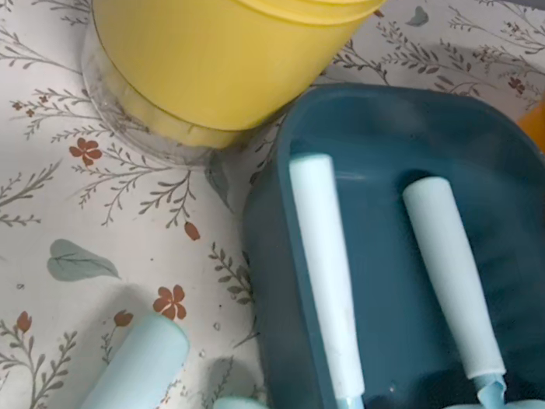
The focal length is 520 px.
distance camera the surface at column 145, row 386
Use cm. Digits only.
19.3

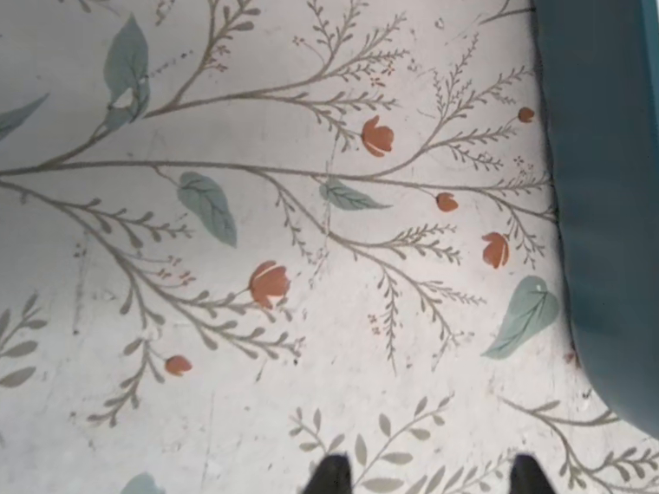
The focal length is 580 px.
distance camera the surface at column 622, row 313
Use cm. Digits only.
16.4

